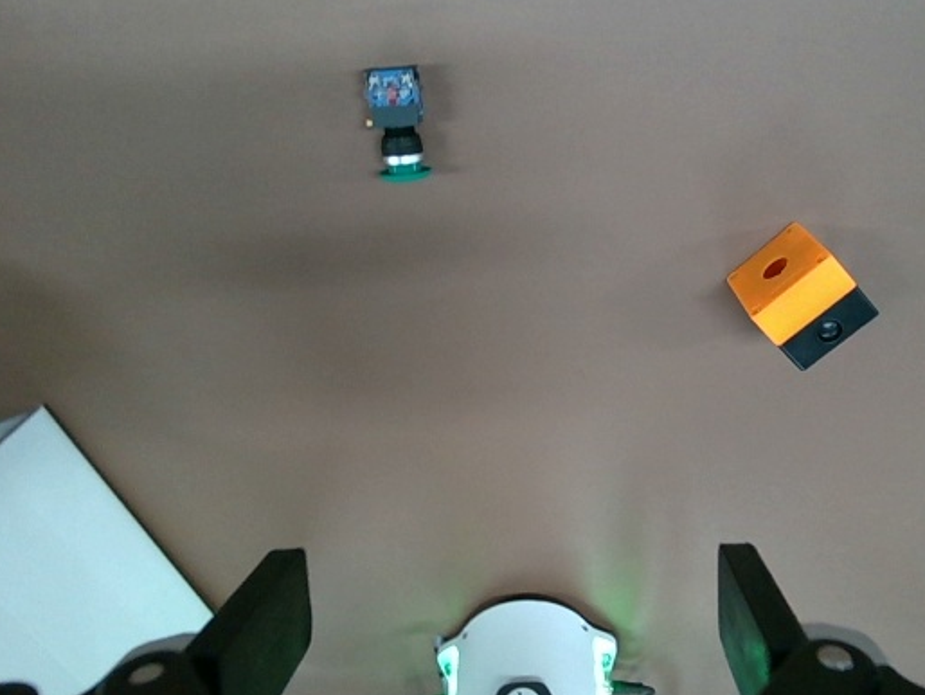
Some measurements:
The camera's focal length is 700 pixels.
Does this frame include the green button?

Yes

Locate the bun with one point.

Not in frame

